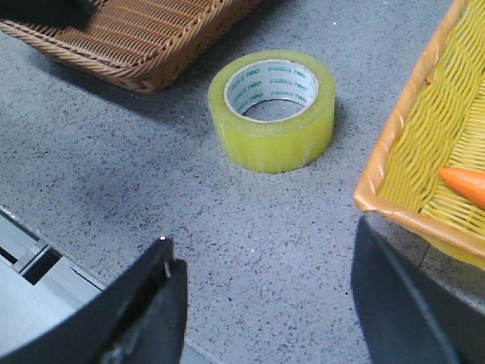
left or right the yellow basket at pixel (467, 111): Right.
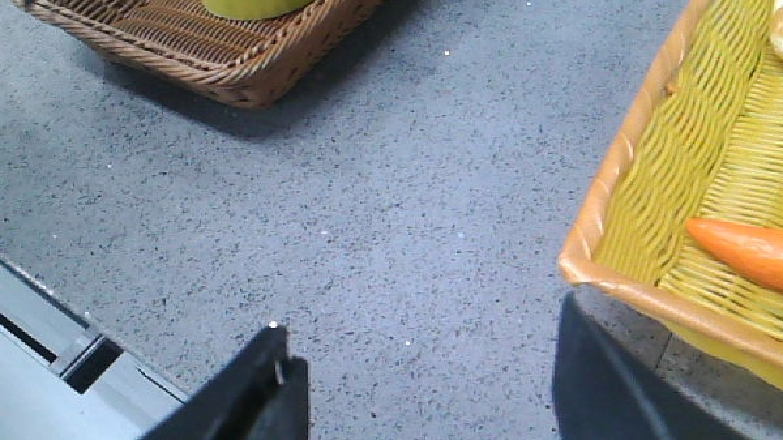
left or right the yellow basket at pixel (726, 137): Right.
